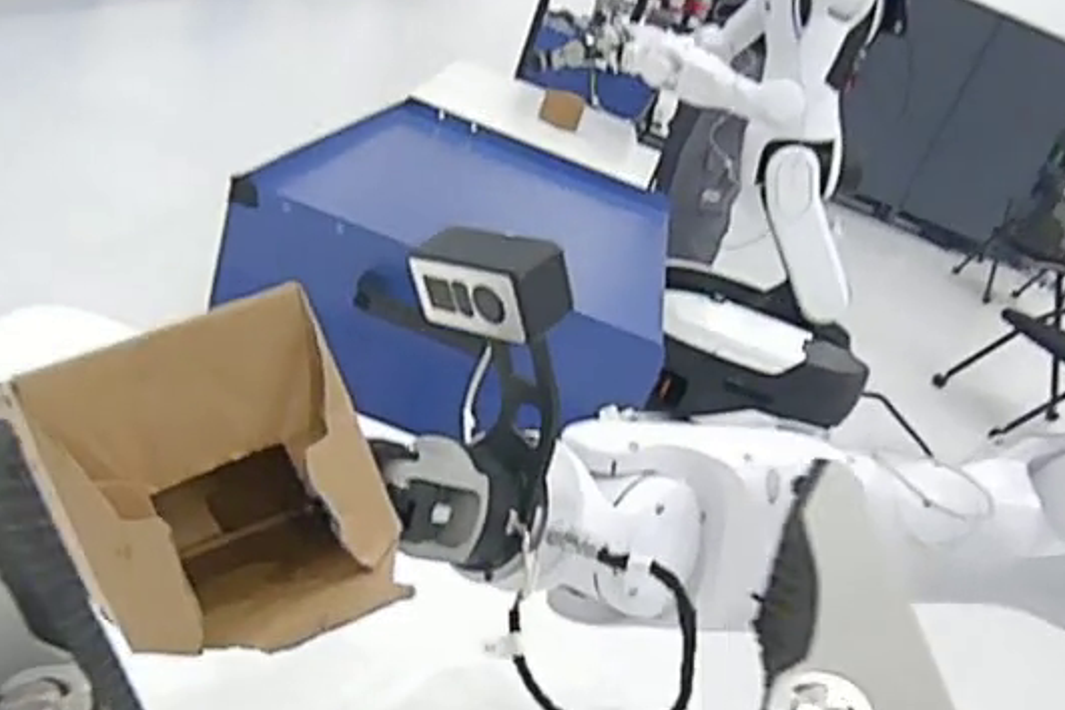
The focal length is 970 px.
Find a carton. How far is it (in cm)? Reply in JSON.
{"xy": [279, 544], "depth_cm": 29.1}
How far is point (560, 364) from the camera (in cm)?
84.5
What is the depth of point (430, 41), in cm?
603.7
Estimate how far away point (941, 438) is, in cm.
337.9
